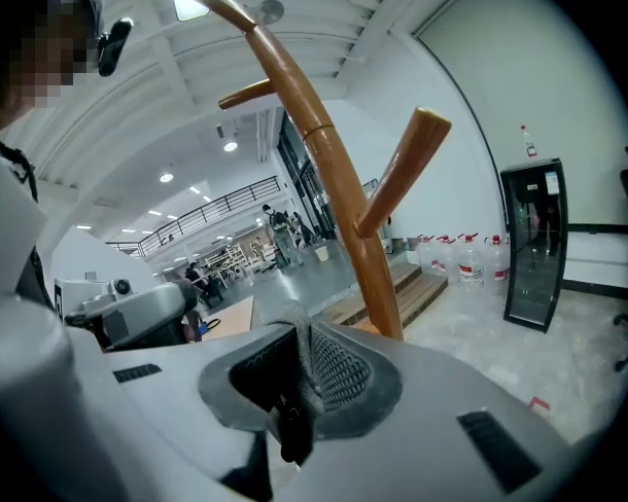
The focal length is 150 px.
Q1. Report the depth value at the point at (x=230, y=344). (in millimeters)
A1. 67 mm.

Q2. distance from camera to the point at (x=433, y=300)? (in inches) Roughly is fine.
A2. 53 in.

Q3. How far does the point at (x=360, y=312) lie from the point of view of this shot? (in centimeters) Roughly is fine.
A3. 148 cm.

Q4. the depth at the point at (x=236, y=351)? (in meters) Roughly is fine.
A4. 0.06 m.

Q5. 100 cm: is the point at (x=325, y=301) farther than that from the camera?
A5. Yes.

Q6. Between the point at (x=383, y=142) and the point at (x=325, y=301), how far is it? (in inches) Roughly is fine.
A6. 85 in.

